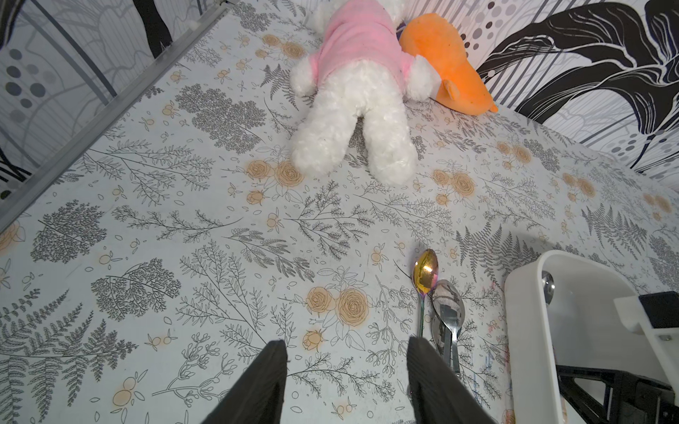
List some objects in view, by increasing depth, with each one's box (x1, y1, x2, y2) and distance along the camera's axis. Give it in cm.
1. silver spoon: [431, 280, 465, 377], 27.9 cm
2. gold spoon: [412, 249, 439, 337], 29.4 cm
3. white plush toy: [290, 0, 441, 186], 29.5 cm
4. silver spoon: [541, 270, 555, 305], 32.8 cm
5. orange plush toy: [399, 13, 498, 115], 38.1 cm

